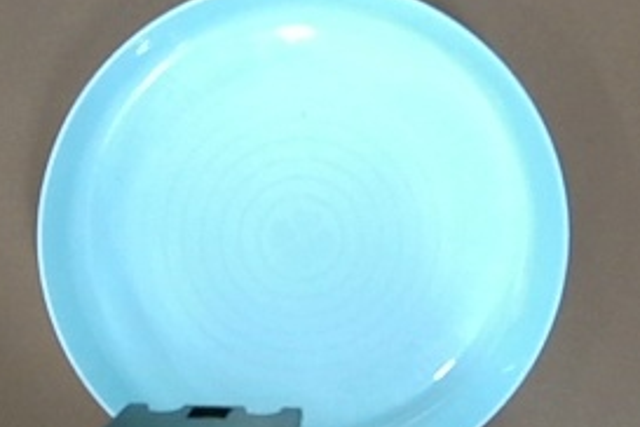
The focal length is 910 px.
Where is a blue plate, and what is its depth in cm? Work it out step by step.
Location: (301, 207)
Opposite edges: (61, 132), (556, 309)
Span in pixels = √((556 - 61)² + (309 - 132)²) = 526 px
True span ≈ 18.4 cm
Distance from the camera = focal length × true span / span in pixels = 910 × 18.4 / 526 = 31.8 cm
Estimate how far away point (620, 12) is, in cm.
32.2
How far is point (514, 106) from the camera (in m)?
0.313
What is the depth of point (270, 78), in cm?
32.2
